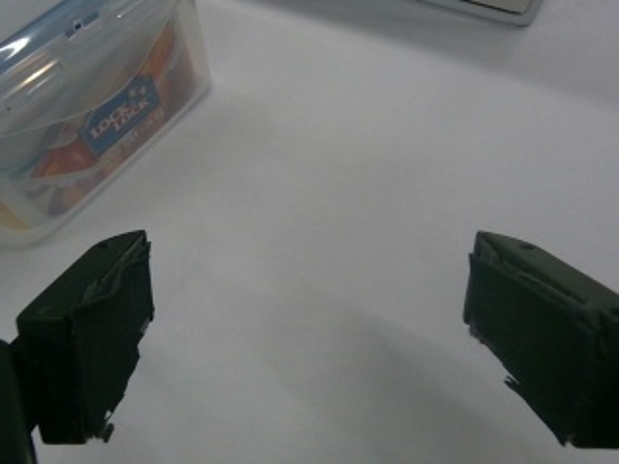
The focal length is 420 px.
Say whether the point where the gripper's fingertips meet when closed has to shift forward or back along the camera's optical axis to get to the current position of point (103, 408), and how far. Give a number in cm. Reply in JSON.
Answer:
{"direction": "back", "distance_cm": 4.6}

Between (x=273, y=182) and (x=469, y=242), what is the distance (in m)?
0.074

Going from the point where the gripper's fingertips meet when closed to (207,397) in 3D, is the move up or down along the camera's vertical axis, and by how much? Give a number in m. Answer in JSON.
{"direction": "down", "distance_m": 0.043}

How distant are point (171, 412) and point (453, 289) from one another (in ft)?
0.318

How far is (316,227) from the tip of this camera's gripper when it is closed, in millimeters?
42

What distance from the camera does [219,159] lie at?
0.169 m

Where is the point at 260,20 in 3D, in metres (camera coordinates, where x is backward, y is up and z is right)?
(-0.218, 0.111, -0.026)

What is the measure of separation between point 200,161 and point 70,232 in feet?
0.186

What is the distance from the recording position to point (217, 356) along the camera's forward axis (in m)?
0.129

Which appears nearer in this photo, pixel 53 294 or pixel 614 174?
pixel 53 294

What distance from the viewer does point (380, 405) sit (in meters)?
0.124

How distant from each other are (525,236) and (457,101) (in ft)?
0.222

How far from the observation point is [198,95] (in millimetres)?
184

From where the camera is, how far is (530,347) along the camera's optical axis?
77mm

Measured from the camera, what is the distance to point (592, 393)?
0.216ft

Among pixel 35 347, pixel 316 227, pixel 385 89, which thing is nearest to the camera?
pixel 35 347

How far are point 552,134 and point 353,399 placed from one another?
133mm

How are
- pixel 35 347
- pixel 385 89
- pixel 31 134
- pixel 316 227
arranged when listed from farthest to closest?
pixel 385 89
pixel 316 227
pixel 31 134
pixel 35 347

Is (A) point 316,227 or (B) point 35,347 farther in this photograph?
(A) point 316,227

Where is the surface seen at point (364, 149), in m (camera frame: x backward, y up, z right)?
(-0.172, 0.033, 0.022)

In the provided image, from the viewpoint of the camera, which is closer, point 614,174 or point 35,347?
point 35,347

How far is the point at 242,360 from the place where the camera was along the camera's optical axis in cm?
12.9

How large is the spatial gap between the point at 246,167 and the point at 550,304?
0.398 ft

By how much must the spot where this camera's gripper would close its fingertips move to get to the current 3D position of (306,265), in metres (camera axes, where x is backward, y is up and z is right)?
(-0.033, -0.005, 0.000)

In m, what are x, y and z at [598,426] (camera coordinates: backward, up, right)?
(-0.068, -0.030, 0.044)

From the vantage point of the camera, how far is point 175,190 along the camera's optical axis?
161mm

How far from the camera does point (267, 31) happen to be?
0.697 feet
